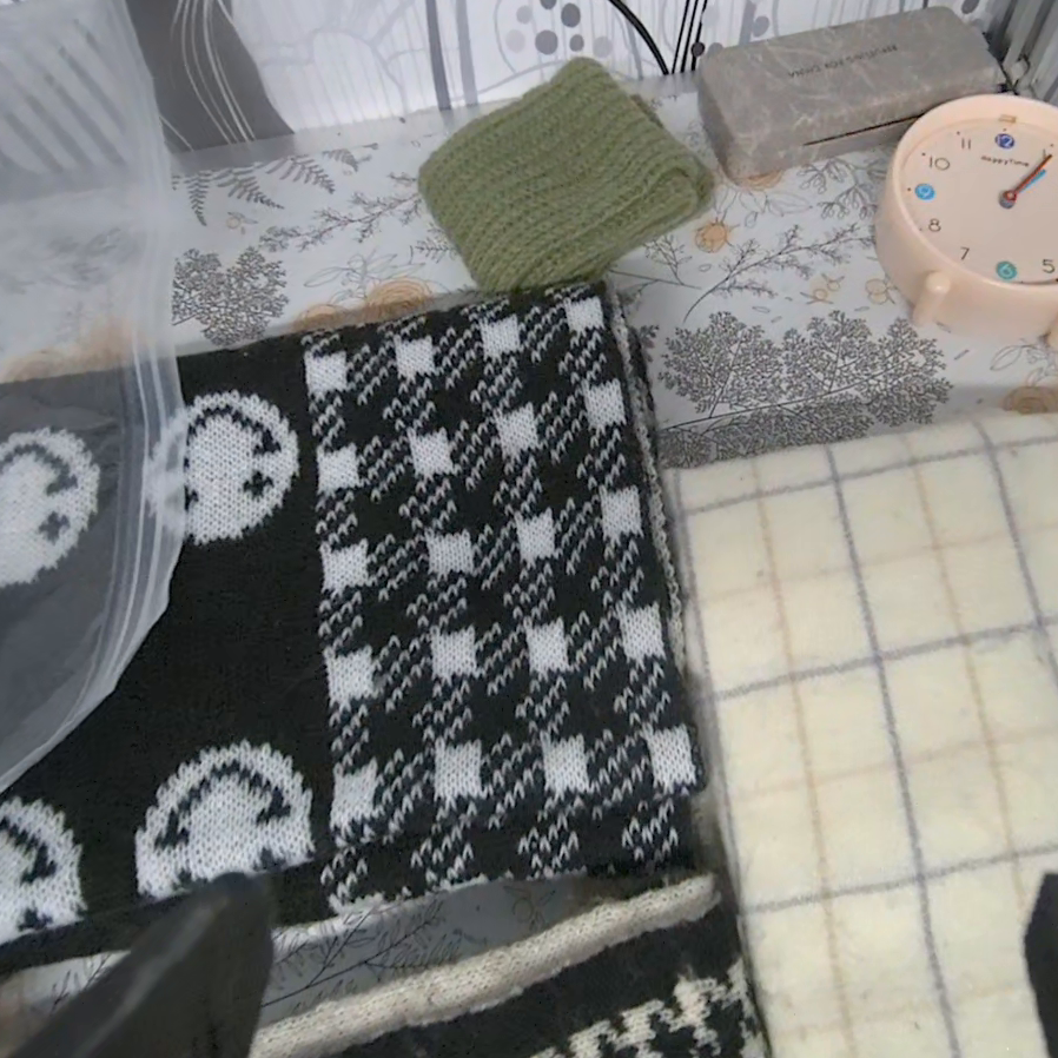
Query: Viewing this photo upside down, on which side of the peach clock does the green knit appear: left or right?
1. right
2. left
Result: 1
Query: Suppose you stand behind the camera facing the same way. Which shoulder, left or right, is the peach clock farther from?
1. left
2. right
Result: 1
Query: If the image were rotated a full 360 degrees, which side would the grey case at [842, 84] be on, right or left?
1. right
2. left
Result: 1
